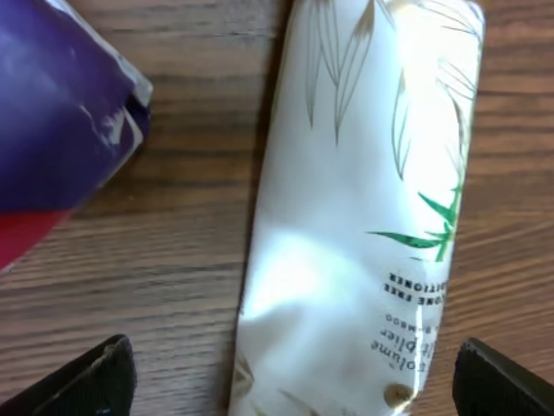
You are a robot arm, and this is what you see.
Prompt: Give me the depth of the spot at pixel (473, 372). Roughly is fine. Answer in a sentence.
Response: The camera sees the spot at pixel (473, 372) at a depth of 8cm.

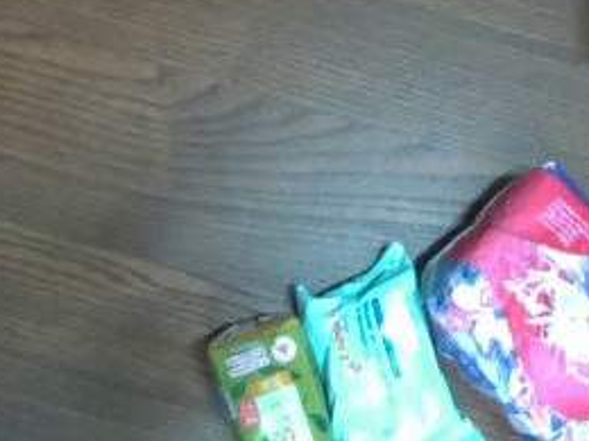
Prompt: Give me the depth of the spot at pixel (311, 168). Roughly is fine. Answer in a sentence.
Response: The camera sees the spot at pixel (311, 168) at a depth of 48cm.

